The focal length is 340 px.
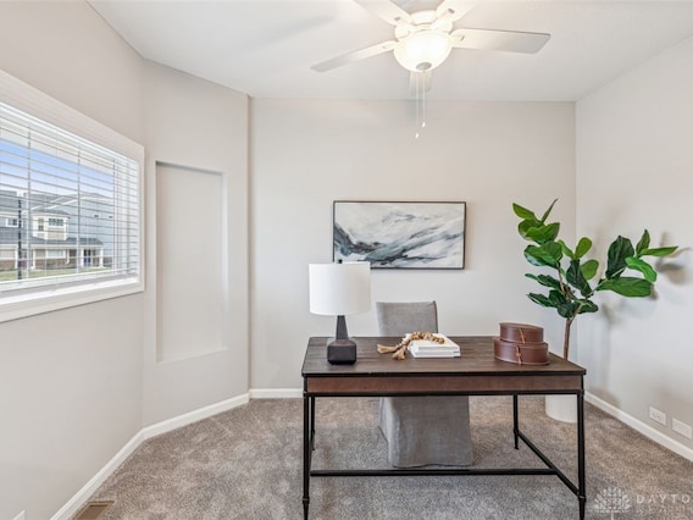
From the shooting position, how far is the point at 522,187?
135 inches

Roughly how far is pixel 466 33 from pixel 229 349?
2.88m

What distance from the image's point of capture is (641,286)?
8.21ft

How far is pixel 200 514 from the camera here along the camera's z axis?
1808 millimetres

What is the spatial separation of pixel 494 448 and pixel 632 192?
2324mm

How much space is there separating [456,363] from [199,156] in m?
2.52

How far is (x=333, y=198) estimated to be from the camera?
332 centimetres

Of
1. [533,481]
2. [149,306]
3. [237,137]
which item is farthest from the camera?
[237,137]

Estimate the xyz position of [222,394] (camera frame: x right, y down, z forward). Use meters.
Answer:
(-1.10, 1.19, 3.01)

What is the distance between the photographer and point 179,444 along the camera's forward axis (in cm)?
246

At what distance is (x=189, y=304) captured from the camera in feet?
9.48

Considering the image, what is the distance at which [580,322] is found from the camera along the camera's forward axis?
11.2 ft

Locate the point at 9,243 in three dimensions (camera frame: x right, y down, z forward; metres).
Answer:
(-1.56, -0.08, 1.55)

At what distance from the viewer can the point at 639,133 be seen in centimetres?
280

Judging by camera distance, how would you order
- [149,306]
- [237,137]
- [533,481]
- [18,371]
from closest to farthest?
1. [18,371]
2. [533,481]
3. [149,306]
4. [237,137]

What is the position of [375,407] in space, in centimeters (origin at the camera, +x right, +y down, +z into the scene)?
(25, 131, 307)

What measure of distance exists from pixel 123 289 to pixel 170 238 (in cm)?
62

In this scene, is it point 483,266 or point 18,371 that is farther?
point 483,266

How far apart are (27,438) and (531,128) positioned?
4356mm

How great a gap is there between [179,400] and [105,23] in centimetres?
271

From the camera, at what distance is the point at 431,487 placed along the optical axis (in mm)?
2041

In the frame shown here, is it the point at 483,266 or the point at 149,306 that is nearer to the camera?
the point at 149,306

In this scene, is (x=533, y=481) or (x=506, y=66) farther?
(x=506, y=66)
